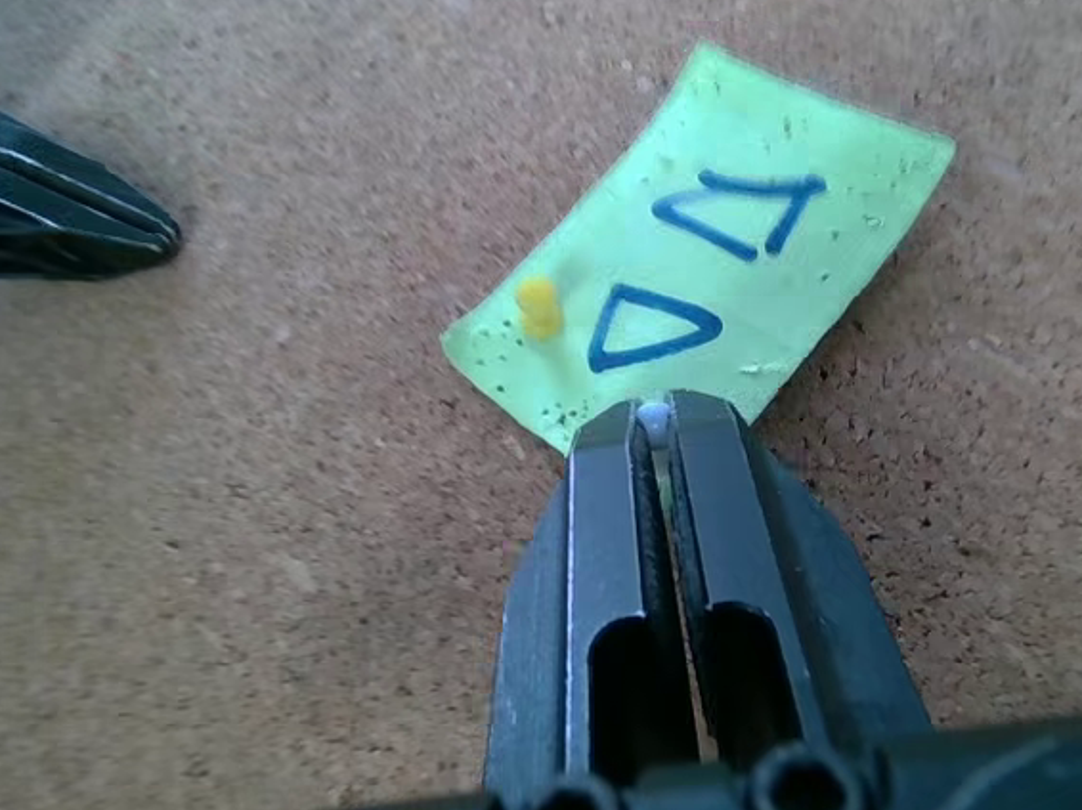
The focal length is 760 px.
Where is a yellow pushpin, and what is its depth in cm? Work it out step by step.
Pixel: (540, 304)
Endpoints: (530, 277), (547, 338)
Span in pixels = √((547 - 530)² + (338 - 277)²) = 63 px
Physical span ≈ 1.2 cm
Depth = focal length × physical span / span in pixels = 760 × 1.2 / 63 = 14.5 cm
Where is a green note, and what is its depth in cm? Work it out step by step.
Pixel: (700, 274)
Endpoints: (544, 439), (840, 104)
Span in pixels = √((840 - 544)² + (439 - 104)²) = 447 px
Physical span ≈ 8.3 cm
Depth = focal length × physical span / span in pixels = 760 × 8.3 / 447 = 14.1 cm
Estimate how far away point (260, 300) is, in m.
0.15
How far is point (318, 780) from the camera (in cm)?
11.2
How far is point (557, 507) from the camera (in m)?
0.08
